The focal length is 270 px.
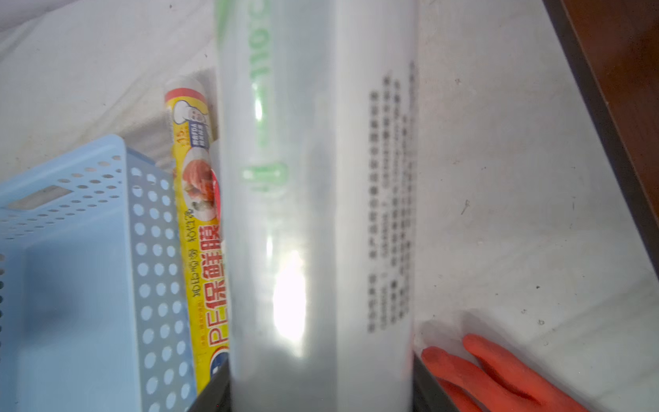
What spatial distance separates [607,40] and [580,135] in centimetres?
6.8

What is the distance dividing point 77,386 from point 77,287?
93 millimetres

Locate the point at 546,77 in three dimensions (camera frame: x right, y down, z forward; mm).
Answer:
(178, -99, 227)

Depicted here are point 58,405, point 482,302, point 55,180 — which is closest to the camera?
point 482,302

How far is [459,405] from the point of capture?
18.2 cm

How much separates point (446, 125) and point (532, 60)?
0.278 feet

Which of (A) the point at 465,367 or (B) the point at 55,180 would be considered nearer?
(A) the point at 465,367

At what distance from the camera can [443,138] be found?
0.235 meters

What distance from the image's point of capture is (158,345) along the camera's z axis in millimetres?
180

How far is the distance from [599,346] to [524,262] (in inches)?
2.53

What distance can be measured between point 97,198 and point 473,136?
0.371 metres

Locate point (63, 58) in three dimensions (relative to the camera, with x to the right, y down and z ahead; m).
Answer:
(-0.383, -0.197, 0.367)

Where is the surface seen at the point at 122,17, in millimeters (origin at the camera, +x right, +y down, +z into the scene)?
(-285, -242, 356)

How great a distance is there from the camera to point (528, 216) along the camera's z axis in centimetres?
21.0

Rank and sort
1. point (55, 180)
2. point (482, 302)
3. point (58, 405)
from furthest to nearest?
point (58, 405)
point (55, 180)
point (482, 302)

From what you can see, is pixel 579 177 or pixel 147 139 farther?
pixel 147 139

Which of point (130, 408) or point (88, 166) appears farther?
point (130, 408)

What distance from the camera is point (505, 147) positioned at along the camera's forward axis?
22.3 centimetres

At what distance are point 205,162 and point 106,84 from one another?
0.756 ft

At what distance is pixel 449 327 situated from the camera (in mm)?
205

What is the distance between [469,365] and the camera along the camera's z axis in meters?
0.185

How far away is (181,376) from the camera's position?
0.627ft

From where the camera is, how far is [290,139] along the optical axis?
54 millimetres
